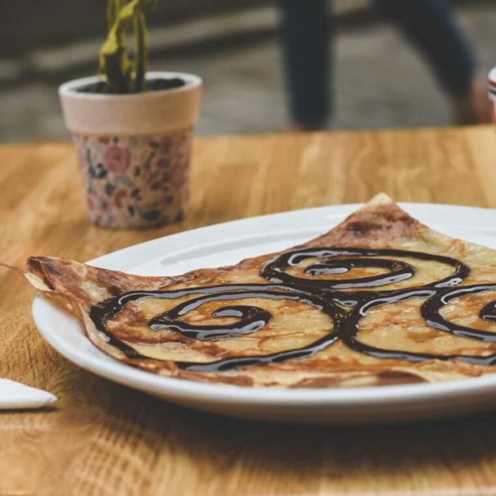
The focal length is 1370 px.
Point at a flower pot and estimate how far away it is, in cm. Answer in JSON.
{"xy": [133, 148], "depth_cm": 72.9}
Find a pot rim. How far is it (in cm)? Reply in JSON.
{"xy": [150, 75], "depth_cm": 77.6}
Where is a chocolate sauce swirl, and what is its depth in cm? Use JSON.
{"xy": [362, 303], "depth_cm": 56.1}
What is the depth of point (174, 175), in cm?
74.4
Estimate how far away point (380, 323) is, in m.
0.542
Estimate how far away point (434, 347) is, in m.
0.519
